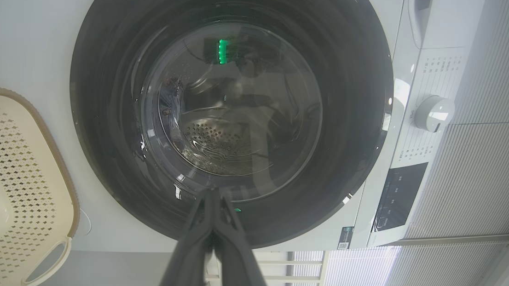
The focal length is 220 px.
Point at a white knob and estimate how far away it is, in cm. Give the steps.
Pixel: (434, 112)
Edge pixels: (429, 131), (439, 96)
Size in the image = √((439 - 429)² + (131 - 96)²) = 36 px
True size ≈ 5.4 cm
Distance from the camera = focal length × true size / size in the image = 220 × 5.4 / 36 = 33.0 cm
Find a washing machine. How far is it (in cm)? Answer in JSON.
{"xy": [263, 96], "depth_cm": 36.7}
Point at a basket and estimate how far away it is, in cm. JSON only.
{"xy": [1, 201], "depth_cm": 43.9}
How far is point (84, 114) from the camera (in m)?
0.350
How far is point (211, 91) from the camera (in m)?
0.372
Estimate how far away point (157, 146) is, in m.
0.416
